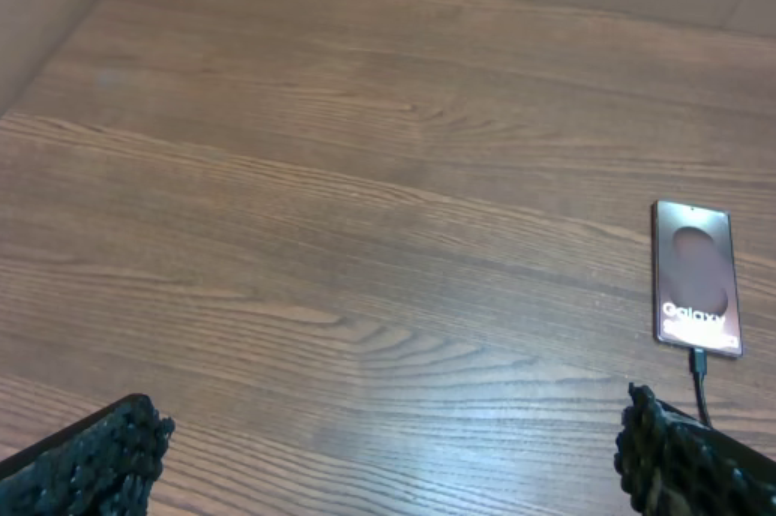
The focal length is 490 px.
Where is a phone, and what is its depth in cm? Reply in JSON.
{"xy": [697, 288], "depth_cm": 47.8}
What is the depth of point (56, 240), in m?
0.490
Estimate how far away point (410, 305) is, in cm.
46.7
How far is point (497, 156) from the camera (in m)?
0.559
